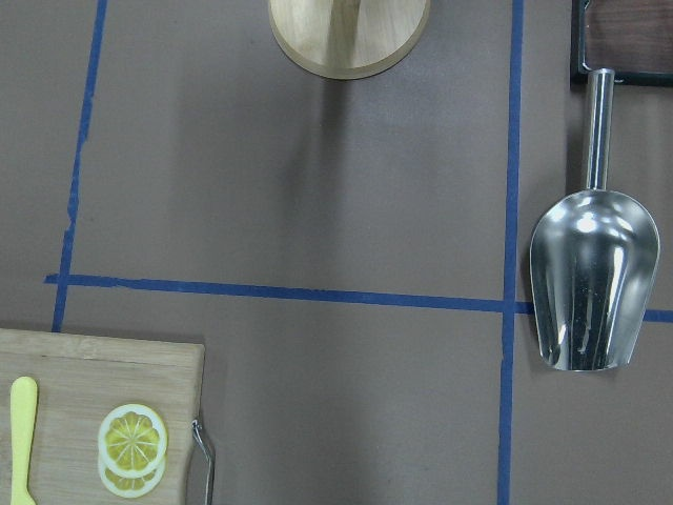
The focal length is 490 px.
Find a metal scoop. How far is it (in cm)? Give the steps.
Pixel: (594, 246)
Endpoints: (594, 71), (594, 369)
Size in the image = 369 - 71 = 298 px
Physical size ≈ 23.6 cm
Distance from the camera = focal length · physical size / size in the image = 490 · 23.6 / 298 = 38.8 cm
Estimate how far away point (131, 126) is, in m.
0.46
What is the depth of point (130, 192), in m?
0.45
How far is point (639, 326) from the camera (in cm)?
37.9
